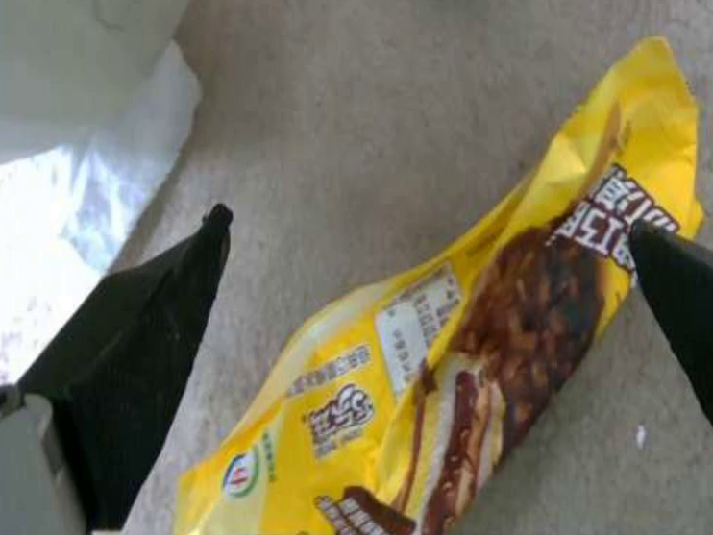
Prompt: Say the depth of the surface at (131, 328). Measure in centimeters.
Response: 8.9 centimeters

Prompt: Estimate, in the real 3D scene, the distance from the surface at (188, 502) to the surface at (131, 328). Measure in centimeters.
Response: 9.9 centimeters

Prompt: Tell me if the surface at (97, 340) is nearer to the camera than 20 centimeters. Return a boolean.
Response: true

